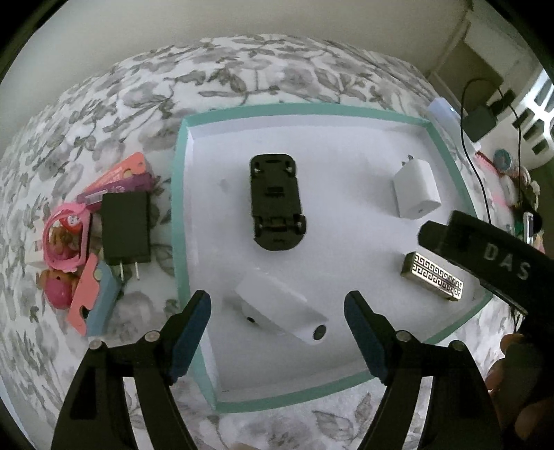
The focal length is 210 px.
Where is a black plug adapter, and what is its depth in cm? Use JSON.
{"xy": [125, 228], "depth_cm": 12.8}
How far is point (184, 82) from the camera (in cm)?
20.4
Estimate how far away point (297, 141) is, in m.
0.192
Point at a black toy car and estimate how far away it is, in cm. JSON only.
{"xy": [275, 203], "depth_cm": 14.5}
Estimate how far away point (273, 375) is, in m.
0.136
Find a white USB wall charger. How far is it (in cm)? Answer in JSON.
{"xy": [415, 192], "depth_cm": 15.1}
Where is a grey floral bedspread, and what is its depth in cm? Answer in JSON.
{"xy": [242, 69], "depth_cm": 21.1}
